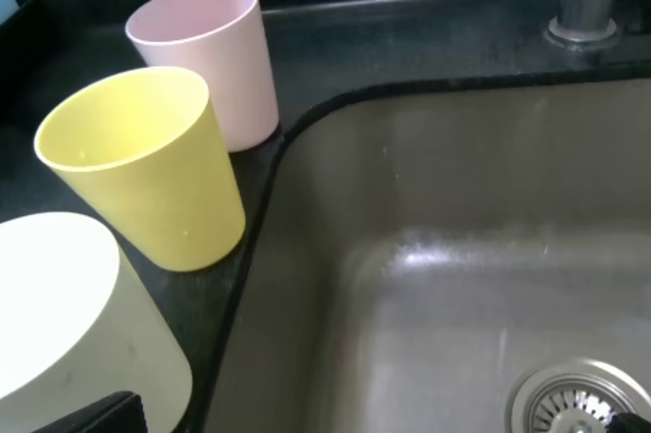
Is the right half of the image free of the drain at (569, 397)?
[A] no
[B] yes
[A]
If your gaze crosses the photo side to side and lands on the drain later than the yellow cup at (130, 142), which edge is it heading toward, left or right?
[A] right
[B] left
[A]
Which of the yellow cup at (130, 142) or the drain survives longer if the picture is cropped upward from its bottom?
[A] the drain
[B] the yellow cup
[B]
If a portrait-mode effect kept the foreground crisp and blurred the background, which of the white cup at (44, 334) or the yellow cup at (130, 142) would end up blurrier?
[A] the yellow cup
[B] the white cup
[A]
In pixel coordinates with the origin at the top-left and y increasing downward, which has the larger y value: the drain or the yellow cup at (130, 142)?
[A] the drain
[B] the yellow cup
[A]
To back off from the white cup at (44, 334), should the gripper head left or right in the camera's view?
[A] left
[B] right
[B]
